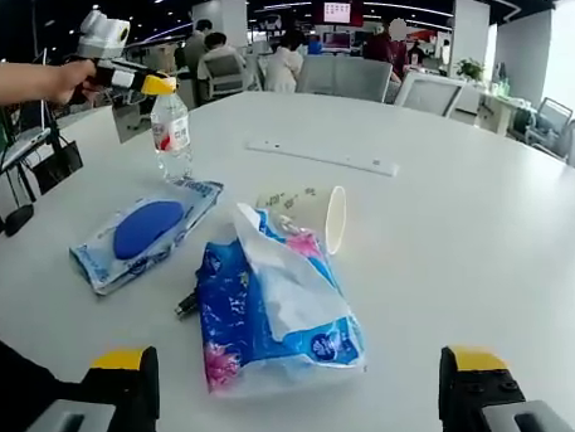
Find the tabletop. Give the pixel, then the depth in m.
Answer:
(521, 253), 0.265 m

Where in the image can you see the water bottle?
(169, 136)

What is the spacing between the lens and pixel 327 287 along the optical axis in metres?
0.155

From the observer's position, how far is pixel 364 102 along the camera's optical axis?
2.982ft

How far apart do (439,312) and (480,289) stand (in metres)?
0.069

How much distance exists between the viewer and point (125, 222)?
328mm

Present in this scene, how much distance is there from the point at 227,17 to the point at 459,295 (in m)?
5.521

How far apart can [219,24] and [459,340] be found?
18.486 feet

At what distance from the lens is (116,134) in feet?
5.998

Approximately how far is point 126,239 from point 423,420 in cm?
37.5

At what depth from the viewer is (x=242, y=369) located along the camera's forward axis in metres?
0.127

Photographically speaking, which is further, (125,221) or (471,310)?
(125,221)

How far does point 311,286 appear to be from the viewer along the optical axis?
15.6cm

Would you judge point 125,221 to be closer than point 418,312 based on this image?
No

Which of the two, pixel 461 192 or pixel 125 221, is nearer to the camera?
pixel 125 221

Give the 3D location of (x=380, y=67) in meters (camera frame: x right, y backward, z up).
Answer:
(0.384, -0.951, 0.632)

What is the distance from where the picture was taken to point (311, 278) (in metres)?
0.158

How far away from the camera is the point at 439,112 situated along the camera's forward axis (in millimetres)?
1165

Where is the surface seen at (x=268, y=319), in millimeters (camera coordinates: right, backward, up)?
(-11, -139, -57)
